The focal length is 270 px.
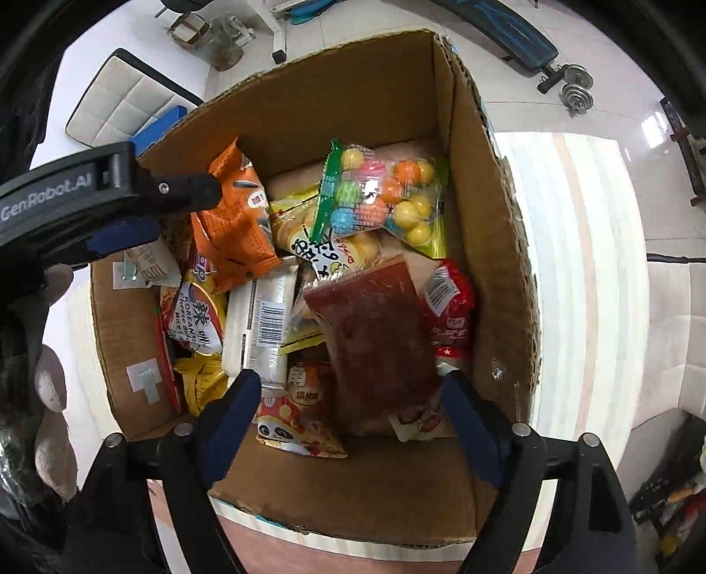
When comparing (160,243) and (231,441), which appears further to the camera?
(160,243)

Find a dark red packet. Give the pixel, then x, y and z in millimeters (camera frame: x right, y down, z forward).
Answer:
(375, 336), at (14, 22, 149)

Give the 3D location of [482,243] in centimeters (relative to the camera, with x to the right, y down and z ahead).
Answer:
(6.5, -2.7, 12.2)

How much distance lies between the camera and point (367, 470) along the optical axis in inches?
6.45

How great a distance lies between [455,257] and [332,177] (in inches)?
3.83

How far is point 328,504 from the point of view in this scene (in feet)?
0.427

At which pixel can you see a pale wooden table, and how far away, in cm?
[583,265], 15.4 cm

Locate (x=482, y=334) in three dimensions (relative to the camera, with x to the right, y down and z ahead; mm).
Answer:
(75, 21, 142)

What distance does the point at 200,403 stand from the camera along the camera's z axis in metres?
0.207

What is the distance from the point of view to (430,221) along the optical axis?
6.54 inches

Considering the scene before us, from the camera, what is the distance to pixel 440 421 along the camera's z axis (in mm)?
166

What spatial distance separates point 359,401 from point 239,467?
0.117 metres

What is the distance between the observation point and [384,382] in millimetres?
153

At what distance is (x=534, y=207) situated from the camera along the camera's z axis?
164 mm

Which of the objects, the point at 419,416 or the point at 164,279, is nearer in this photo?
the point at 419,416

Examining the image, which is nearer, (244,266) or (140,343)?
(244,266)

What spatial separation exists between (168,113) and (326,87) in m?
0.775

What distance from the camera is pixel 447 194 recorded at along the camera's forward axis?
0.568 ft

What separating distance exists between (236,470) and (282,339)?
0.376 feet
